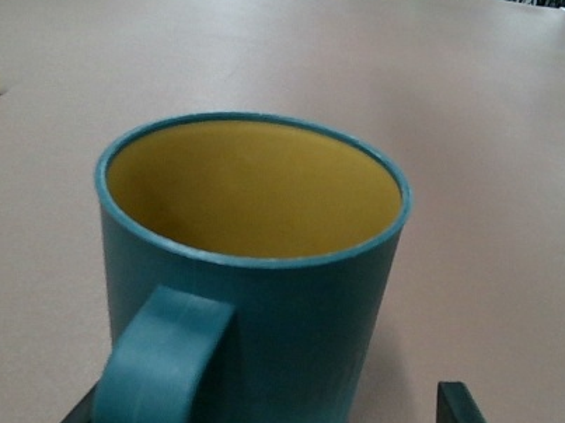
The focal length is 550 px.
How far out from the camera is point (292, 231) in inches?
7.41

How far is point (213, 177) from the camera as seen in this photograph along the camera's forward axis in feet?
0.588

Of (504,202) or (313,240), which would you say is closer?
(313,240)

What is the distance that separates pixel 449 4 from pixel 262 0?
0.454 metres

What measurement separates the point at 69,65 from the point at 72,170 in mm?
195

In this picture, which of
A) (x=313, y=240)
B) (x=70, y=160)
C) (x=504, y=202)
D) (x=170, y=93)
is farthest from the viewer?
(x=170, y=93)

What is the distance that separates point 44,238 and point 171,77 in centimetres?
25.1

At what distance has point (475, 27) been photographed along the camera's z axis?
2.994 feet

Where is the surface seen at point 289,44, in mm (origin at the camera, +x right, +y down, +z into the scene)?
(9, -198, 634)

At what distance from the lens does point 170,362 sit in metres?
0.105

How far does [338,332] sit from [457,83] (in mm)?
518

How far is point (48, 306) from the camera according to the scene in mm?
228

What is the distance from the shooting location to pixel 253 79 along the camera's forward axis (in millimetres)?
504

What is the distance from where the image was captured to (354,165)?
0.553ft

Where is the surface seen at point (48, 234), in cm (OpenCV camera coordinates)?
(-11.2, 1.1, 26.8)

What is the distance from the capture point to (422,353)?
8.95 inches

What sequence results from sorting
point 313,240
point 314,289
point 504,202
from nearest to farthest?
point 314,289
point 313,240
point 504,202

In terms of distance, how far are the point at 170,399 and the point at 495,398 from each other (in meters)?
0.155

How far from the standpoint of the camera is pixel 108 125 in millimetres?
380

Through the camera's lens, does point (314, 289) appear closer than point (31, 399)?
Yes

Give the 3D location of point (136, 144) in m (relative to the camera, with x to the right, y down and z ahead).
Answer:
(-0.041, -0.019, 0.155)

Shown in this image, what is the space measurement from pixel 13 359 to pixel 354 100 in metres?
0.367
